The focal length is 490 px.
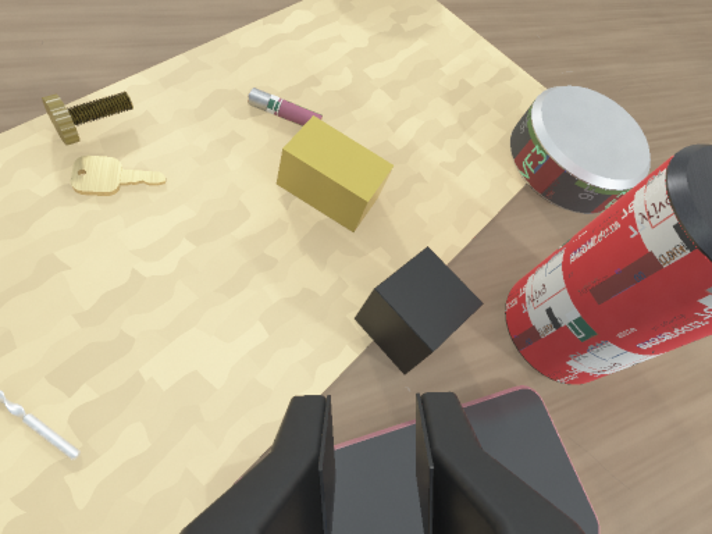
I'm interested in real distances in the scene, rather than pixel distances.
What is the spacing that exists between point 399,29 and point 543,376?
265mm

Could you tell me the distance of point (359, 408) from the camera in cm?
23.1

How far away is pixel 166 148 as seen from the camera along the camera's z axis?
0.268 meters

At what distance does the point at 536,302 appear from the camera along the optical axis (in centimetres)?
24.3

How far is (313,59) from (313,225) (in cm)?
13.1

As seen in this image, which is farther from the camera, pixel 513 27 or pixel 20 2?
pixel 513 27

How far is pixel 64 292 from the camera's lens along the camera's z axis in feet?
0.721

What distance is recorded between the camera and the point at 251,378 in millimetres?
223

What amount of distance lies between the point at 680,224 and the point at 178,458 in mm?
208

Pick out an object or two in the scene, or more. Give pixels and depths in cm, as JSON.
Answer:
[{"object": "bolt", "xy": [82, 113], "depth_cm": 24.8}, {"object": "cube", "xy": [416, 309], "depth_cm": 21.7}, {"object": "key", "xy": [107, 175], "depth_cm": 24.8}, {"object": "block", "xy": [333, 173], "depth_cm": 25.0}, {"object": "can", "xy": [623, 280], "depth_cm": 19.3}, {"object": "battery", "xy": [280, 107], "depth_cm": 29.0}]

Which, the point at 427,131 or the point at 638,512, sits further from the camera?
the point at 427,131

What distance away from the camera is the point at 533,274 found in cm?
25.5

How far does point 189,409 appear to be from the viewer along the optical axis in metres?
0.211

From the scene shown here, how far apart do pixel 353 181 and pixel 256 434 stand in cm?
12.9

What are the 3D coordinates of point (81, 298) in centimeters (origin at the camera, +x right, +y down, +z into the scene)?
(-12.3, 1.4, 22.1)

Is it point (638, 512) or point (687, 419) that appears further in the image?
point (687, 419)

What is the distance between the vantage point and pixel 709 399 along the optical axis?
0.930 ft

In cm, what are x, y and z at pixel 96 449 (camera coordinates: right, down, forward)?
(-10.3, 7.2, 19.5)
